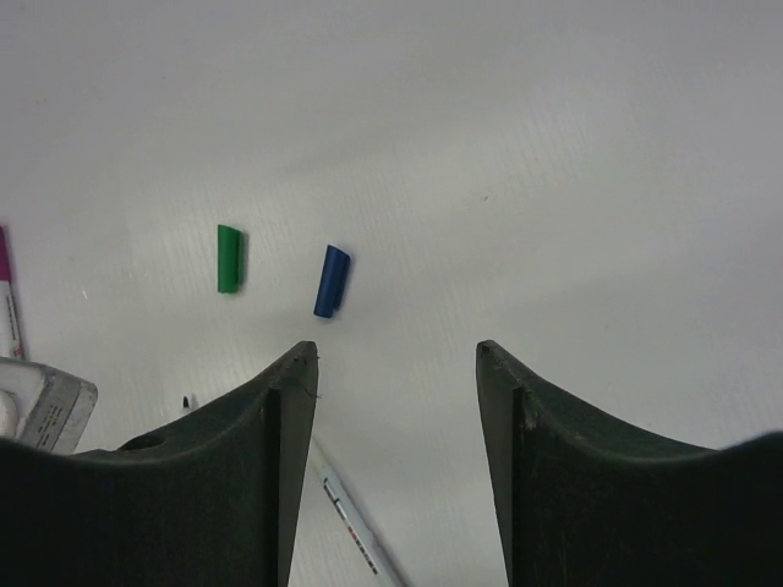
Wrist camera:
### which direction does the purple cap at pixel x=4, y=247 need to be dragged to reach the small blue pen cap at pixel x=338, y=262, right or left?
right

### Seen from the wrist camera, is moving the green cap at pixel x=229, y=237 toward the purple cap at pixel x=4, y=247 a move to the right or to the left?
left

